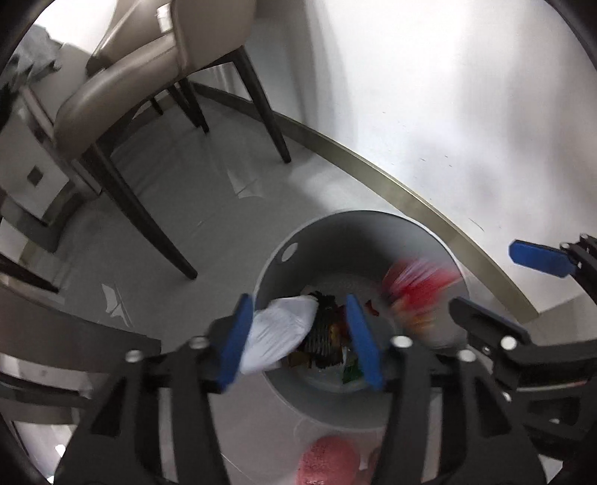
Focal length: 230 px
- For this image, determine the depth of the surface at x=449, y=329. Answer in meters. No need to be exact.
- 0.21 m.
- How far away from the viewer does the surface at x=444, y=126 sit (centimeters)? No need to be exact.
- 31 cm.
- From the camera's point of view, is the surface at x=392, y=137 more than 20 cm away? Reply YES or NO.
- YES.
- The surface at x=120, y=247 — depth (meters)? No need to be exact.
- 0.57 m.
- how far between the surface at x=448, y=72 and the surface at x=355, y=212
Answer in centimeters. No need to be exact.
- 29 cm.
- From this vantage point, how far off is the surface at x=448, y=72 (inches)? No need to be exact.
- 9 in.
